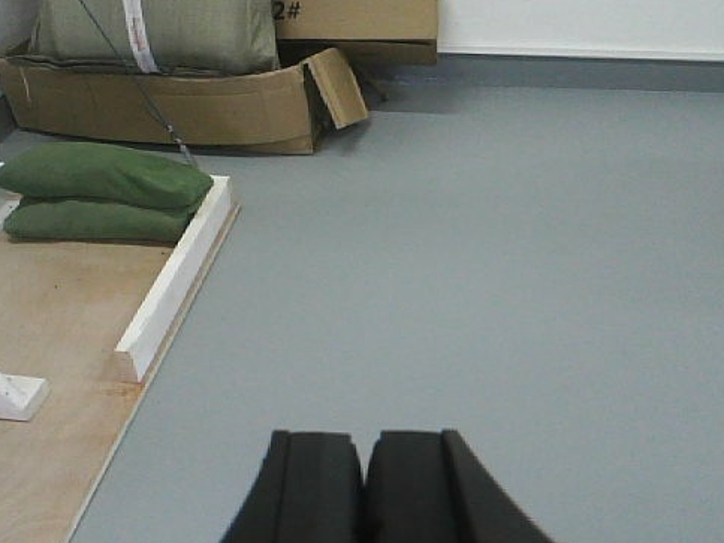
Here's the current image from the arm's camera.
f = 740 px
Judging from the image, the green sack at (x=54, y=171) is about 0.5 m long.
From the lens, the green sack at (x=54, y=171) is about 1.7 m away.
